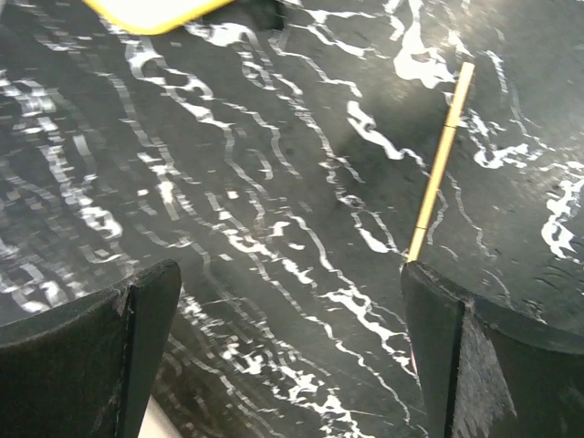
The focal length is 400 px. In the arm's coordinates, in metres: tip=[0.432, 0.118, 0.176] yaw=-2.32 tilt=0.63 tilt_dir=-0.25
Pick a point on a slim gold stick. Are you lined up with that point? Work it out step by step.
Slim gold stick: pixel (468, 67)
Going straight down, the gripper lands at: (367, 180)
Offset right in the image ≈ 0.062 m
Offset up in the image ≈ 0.078 m
Image right, in the arm's axes = (cos(yaw), sin(yaw)) = (cos(-2.32), sin(-2.32)) = (-0.681, -0.732)
Image up, in the arm's axes = (-sin(yaw), cos(yaw)) = (0.732, -0.681)
Move = offset right · image right + offset up · image up = 0.062 · (-0.681, -0.732) + 0.078 · (0.732, -0.681) = (0.015, -0.099) m
Target = tip + move = (0.432, 0.118) + (0.015, -0.099) = (0.447, 0.019) m
Distance to move = √(0.015² + (-0.099)²) = 0.100 m
Lined up (within 0.02 m)? 0.100 ≥ 0.02, so no
